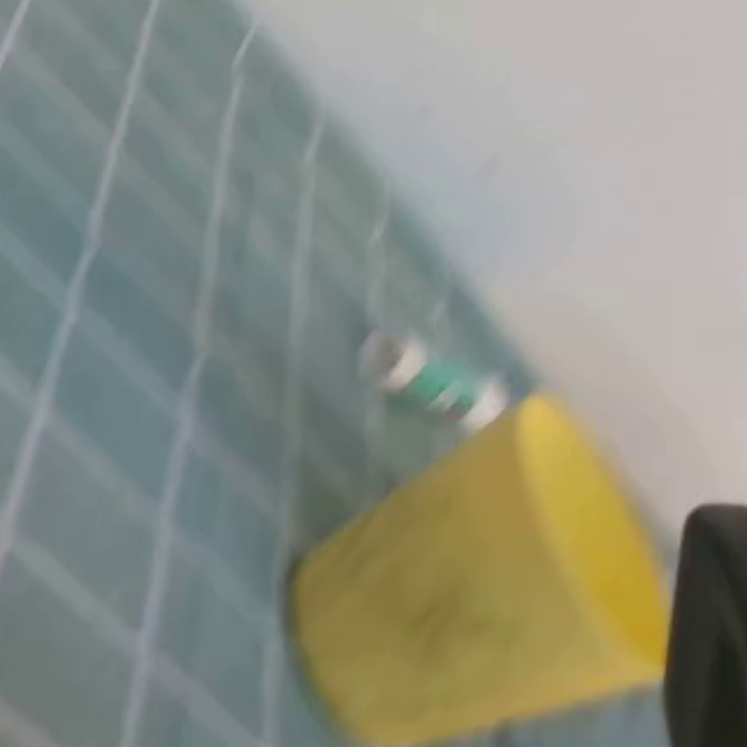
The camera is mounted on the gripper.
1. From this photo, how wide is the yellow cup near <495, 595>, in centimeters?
About 6.9 centimeters
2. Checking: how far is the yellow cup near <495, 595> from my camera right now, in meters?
About 0.355 meters
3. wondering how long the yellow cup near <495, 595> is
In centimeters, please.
About 10.4 centimeters
